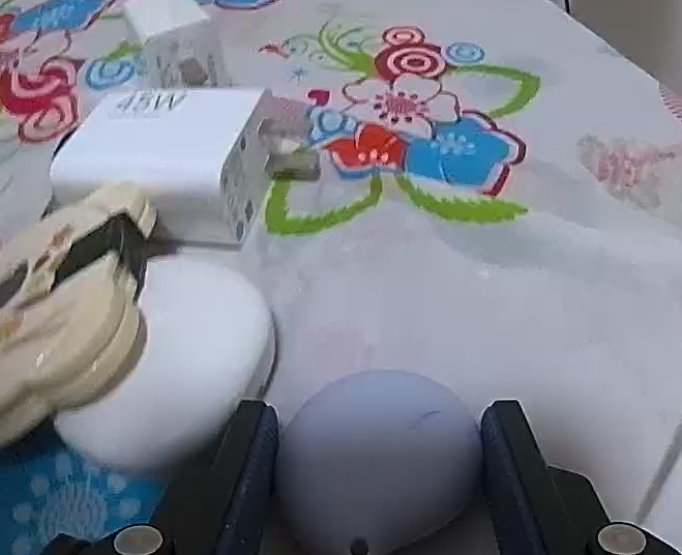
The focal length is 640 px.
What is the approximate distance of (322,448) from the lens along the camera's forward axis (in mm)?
113

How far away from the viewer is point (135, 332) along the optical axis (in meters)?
0.117

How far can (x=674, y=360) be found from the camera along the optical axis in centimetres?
12.8

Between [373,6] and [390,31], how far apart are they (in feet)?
0.097

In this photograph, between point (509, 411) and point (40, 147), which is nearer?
point (509, 411)

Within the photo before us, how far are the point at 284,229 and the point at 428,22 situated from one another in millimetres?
132

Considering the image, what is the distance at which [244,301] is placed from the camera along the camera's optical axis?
0.446 ft

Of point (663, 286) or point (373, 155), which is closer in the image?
point (663, 286)

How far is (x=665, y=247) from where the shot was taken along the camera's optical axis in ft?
0.488

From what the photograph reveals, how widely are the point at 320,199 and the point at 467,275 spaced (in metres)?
0.051

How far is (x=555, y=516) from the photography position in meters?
0.081

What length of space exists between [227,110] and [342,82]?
0.218ft

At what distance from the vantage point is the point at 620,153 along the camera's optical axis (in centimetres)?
18.4

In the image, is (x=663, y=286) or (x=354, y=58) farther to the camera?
(x=354, y=58)

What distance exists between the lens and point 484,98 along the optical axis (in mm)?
209

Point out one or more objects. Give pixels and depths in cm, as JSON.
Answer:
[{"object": "small charger", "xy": [177, 42], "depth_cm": 19.2}, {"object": "lilac blob", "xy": [379, 472], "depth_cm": 10.9}, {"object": "cloth", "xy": [591, 296], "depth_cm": 14.3}]

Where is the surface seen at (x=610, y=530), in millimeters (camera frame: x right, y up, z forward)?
(36, -34, 75)

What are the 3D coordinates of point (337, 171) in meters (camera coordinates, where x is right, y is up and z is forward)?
(-0.001, 0.031, 0.188)
